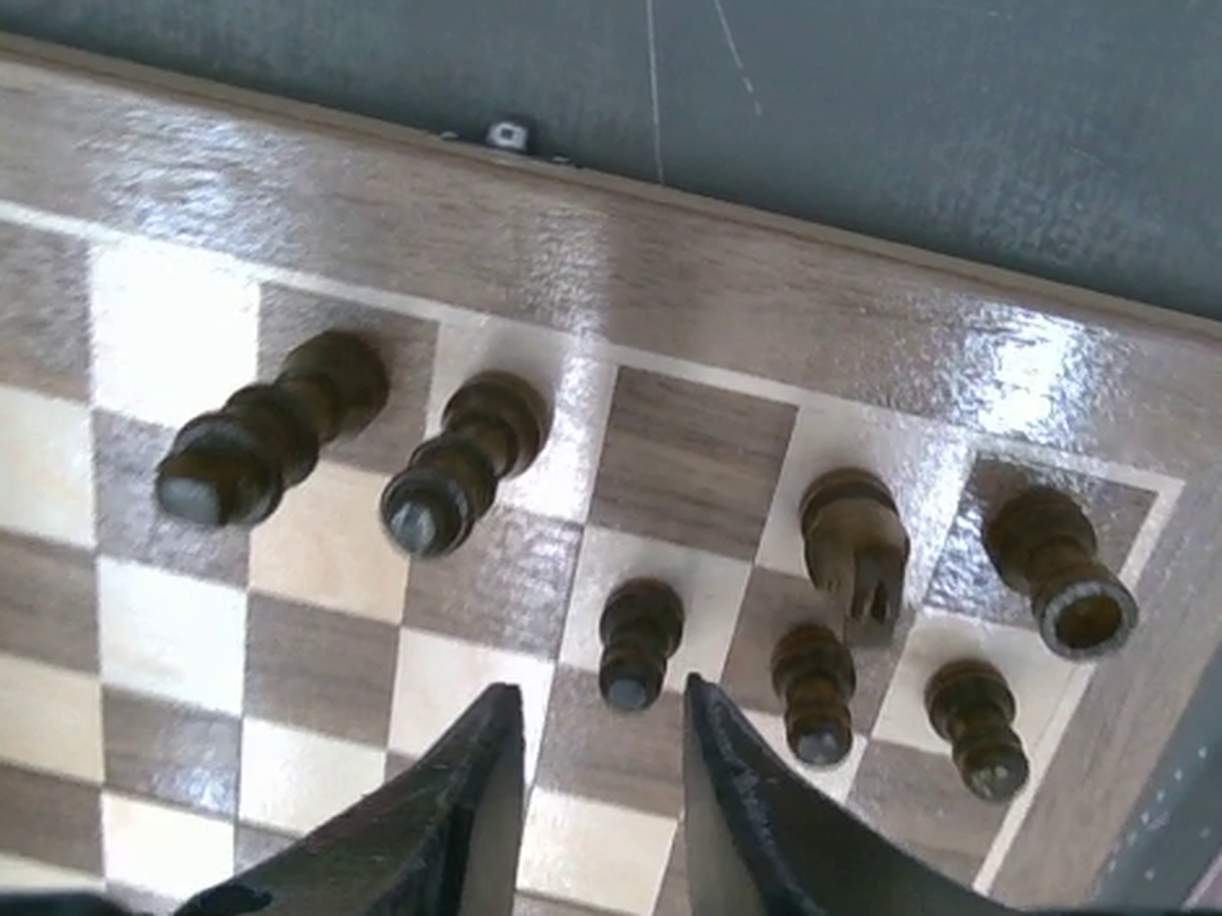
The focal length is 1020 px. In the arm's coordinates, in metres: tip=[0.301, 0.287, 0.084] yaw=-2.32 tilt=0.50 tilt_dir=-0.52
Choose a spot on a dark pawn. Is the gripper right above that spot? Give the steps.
Dark pawn: at (639, 639)
Going straight down, the gripper lands at: (621, 643)
Gap right in the picture ≈ 0.003 m
Gap up in the picture ≈ -0.002 m
Picture right, in the arm's axes = (cos(yaw), sin(yaw)) = (cos(-2.32), sin(-2.32)) = (-0.681, -0.732)
Picture up, in the arm's axes = (-sin(yaw), cos(yaw)) = (0.732, -0.681)
Move = gap right × picture right + gap up × picture up = 0.003 × (-0.681, -0.732) + (-0.002) × (0.732, -0.681) = (-0.004, -0.001) m
New position = tip + move = (0.301, 0.287) + (-0.004, -0.001) = (0.297, 0.286) m
Distance to move = √((-0.004)² + (-0.001)²) = 0.004 m
Lined up (within 0.02 m)? 0.004 < 0.02, so yes
